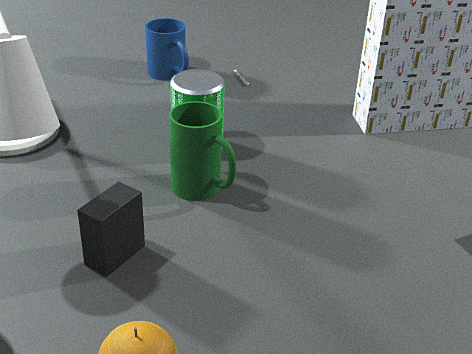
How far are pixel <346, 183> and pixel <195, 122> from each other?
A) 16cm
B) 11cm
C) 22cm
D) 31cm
C
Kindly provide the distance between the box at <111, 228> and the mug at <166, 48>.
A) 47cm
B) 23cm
A
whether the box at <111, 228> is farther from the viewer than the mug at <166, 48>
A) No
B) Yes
A
